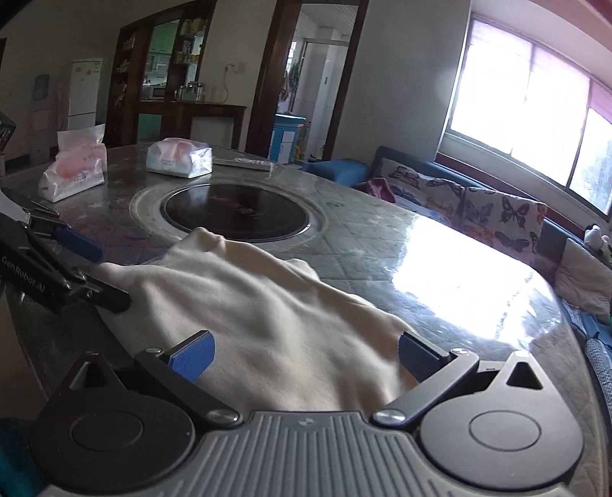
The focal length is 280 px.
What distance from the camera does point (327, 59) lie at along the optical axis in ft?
11.604

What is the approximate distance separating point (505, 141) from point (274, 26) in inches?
93.10

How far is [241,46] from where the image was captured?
205.8cm

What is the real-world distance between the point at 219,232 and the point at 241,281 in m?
0.151

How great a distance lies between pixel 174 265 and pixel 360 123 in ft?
6.848

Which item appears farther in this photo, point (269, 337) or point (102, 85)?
point (102, 85)

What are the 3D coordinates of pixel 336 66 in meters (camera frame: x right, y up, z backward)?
(0.484, 3.174, -3.731)

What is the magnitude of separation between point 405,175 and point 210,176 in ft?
4.909

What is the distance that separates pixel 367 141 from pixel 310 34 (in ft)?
9.429

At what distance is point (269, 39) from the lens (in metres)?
1.932

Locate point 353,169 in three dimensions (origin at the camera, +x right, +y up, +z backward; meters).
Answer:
(0.279, 0.558, -1.596)

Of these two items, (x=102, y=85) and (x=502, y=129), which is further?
(x=102, y=85)

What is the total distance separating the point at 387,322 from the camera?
213 mm

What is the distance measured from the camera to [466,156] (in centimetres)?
213.4

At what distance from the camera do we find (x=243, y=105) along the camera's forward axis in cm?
232.2

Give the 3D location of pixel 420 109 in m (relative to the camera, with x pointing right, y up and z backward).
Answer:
(0.825, 1.117, -1.699)

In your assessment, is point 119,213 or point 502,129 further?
point 502,129

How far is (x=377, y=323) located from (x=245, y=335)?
0.101 metres

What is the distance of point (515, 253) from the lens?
145.5 cm

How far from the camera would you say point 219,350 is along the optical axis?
0.169 metres

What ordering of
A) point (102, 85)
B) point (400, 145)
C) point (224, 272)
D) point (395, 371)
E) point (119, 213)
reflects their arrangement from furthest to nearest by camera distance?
point (102, 85)
point (400, 145)
point (119, 213)
point (224, 272)
point (395, 371)

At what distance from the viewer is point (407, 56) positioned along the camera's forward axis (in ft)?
5.110

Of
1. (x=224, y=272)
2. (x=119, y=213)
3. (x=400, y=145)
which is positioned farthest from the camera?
(x=400, y=145)
